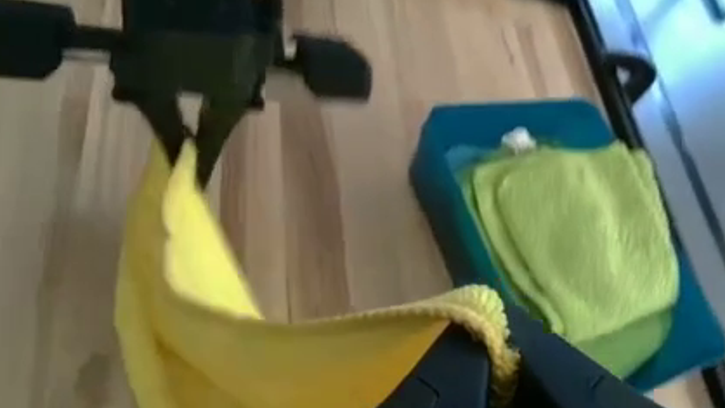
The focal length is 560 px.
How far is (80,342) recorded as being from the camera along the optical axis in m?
0.34

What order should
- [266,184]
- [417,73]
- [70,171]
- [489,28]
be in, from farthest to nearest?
[489,28] > [417,73] > [266,184] > [70,171]

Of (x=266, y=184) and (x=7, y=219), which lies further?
(x=266, y=184)

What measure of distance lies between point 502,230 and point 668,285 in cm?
14.9

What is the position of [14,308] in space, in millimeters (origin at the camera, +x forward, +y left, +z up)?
(342, 193, -59)

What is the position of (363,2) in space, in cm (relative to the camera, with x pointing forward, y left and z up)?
(56.9, -0.3, 19.8)

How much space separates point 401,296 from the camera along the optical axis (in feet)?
1.36

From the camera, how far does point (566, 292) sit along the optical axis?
1.233 feet

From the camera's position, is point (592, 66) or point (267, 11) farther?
point (592, 66)

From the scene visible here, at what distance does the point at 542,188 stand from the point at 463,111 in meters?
0.09

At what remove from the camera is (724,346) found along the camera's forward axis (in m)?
0.40

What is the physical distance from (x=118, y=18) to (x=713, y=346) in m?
0.53

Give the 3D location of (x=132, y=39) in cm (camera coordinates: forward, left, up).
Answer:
(27.3, 10.2, 7.4)

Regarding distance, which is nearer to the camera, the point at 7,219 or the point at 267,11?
the point at 267,11

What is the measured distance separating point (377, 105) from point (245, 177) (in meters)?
0.14

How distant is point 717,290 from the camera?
1.73m

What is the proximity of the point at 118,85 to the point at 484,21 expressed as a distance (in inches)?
17.34

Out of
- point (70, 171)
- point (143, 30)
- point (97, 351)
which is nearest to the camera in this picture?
point (143, 30)

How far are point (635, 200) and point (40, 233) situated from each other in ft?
1.37

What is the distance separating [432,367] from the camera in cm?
7.5

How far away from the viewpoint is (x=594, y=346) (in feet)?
1.25

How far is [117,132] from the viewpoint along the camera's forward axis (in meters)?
0.42

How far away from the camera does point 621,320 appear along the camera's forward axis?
388 millimetres
